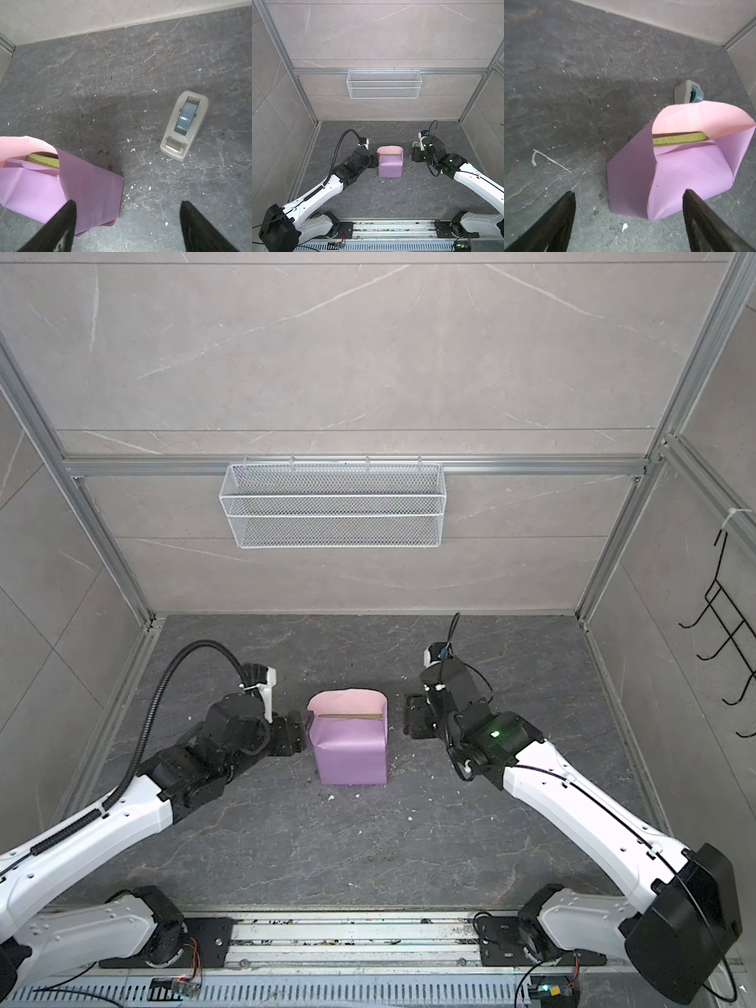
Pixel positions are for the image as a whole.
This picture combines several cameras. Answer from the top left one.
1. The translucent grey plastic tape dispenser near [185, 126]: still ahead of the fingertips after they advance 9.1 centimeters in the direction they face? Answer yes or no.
yes
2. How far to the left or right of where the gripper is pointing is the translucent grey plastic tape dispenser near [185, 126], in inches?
4.0 inches to the right
